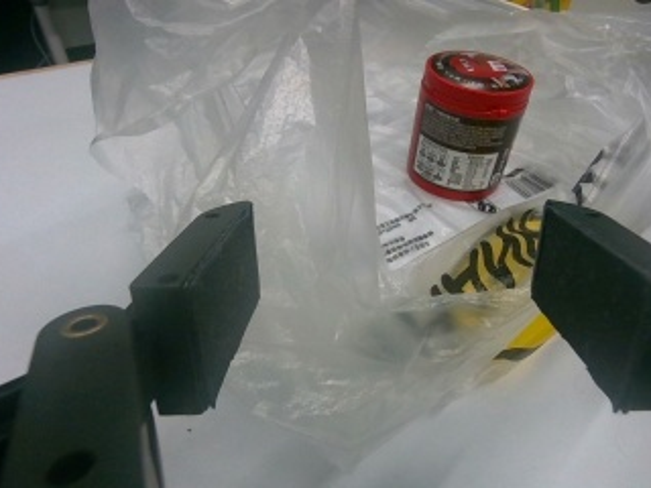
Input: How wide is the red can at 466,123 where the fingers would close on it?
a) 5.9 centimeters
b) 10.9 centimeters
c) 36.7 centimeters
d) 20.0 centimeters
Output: a
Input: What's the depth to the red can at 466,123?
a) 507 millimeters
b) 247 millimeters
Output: b
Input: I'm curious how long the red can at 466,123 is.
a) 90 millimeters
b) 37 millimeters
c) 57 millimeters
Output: a
